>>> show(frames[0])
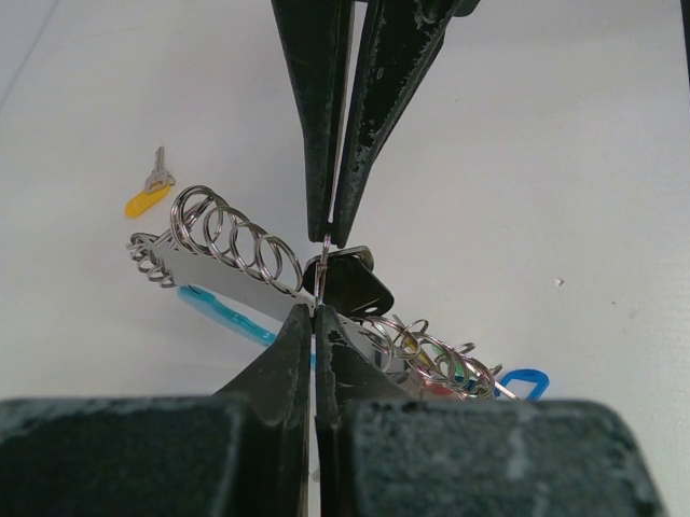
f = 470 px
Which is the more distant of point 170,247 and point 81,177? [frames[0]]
Point 81,177.
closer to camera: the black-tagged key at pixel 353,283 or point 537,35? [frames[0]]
The black-tagged key at pixel 353,283.
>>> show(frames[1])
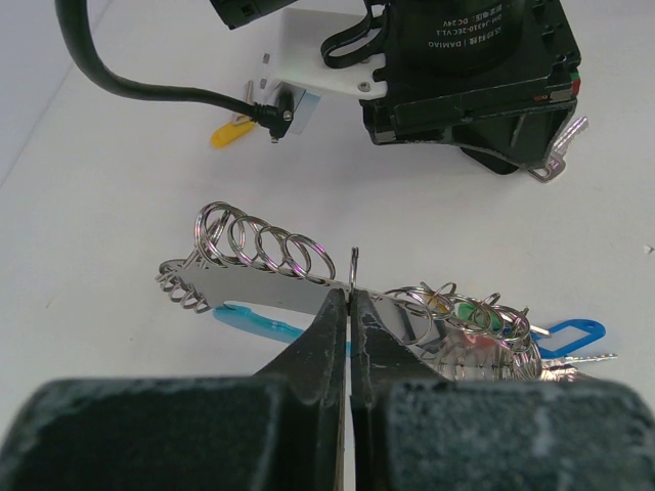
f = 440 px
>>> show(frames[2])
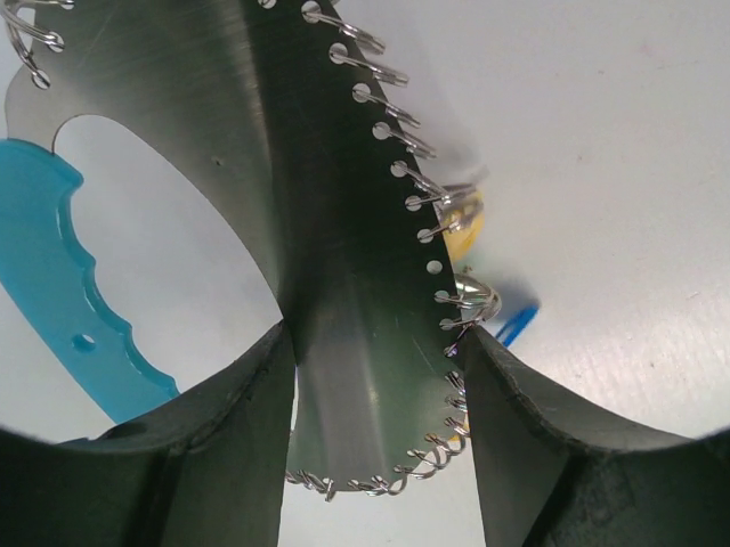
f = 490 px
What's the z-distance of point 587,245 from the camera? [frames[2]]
20.1 cm.
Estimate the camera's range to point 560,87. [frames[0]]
32.0 cm.
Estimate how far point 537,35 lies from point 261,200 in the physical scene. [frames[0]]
23.6 cm.
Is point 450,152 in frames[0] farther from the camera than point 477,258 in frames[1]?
Yes.
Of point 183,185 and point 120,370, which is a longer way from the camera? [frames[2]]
Point 183,185.
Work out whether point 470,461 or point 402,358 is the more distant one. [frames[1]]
Point 402,358.
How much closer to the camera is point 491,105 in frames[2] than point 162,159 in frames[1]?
23.0 cm.
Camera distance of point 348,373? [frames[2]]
14.8 cm.
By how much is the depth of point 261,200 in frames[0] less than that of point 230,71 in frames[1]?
8.3 cm.
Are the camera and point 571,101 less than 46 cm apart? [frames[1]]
Yes.
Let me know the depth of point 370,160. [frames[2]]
11.7 cm.
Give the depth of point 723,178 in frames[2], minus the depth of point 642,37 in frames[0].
-13.7 cm.
